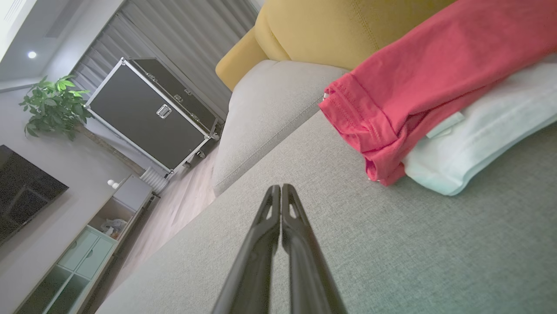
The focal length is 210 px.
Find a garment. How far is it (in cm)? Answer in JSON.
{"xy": [513, 111], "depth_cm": 13.2}
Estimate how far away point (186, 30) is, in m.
2.991
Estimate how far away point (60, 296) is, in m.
1.635
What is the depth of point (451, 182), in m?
0.144
